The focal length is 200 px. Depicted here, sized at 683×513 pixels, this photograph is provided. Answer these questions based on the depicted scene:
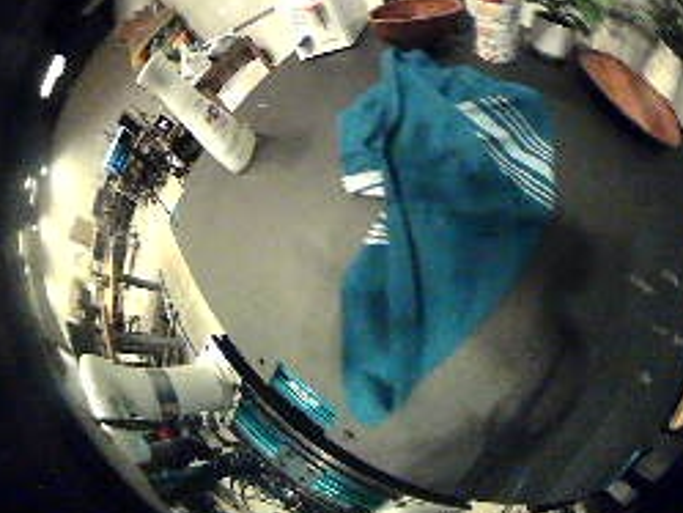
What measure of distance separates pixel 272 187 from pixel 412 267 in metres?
0.246

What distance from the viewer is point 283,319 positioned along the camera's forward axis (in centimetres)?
25.9

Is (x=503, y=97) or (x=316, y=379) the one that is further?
(x=316, y=379)

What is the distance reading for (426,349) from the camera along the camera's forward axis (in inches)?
6.87

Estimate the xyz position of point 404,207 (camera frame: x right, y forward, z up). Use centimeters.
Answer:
(6.3, 19.7, 5.0)

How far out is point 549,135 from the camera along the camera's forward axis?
4.77 inches

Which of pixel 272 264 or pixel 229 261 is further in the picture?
pixel 229 261

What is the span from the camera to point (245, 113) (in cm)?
43.9

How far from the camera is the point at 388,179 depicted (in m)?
0.194

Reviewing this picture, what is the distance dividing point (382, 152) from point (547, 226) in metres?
0.193

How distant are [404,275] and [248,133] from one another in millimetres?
388

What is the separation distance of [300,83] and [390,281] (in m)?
0.473

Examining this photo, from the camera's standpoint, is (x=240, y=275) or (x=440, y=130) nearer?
(x=440, y=130)

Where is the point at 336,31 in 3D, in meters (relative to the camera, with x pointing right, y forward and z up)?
(-0.052, 0.299, 0.498)

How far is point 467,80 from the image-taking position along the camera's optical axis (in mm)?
146

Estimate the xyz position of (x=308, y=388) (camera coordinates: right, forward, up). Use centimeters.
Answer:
(-4.7, 23.9, -16.1)

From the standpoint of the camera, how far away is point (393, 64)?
0.494 feet

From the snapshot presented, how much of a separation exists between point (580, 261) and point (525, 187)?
10.2cm

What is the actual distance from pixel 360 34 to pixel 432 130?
1.600 feet

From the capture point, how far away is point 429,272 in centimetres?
18.6

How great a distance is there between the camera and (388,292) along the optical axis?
0.192 meters
